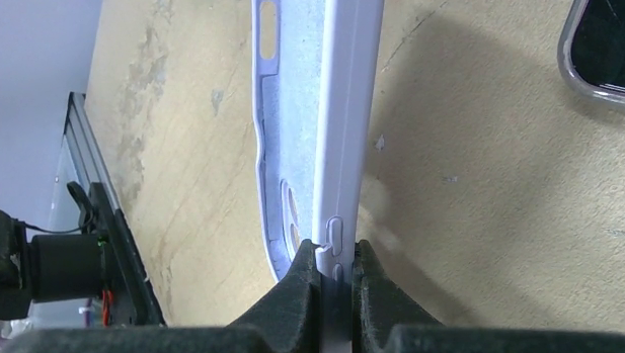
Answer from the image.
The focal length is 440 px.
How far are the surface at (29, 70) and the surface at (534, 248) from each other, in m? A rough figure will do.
0.64
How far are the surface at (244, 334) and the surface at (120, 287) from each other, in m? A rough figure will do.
0.41
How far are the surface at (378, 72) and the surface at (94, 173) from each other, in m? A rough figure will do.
0.45
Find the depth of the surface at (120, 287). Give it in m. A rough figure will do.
0.40
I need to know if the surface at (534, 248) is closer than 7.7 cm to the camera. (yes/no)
no
